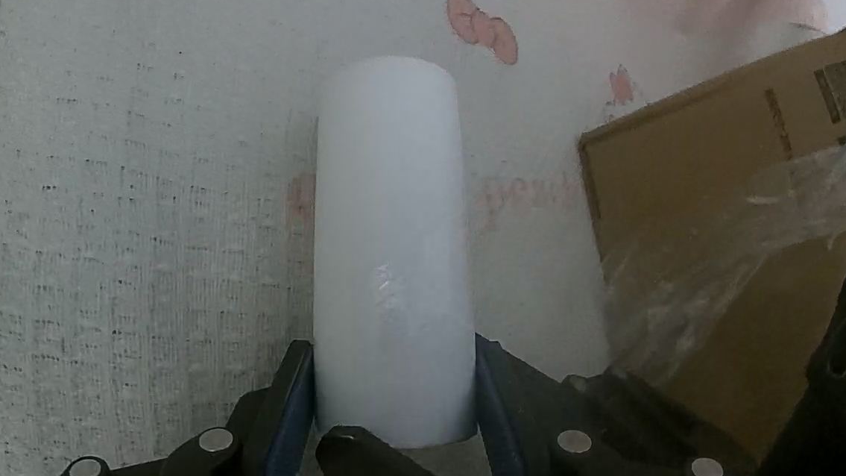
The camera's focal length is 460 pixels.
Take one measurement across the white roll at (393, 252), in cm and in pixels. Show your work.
Real size: about 3.9 cm
Edge pixels: (315, 253), (466, 252)
Apparent size = sqrt((466 - 315)^2 + (253 - 252)^2) = 151 px
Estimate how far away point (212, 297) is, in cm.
11.4
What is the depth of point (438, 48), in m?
0.199
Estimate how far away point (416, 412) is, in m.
0.097
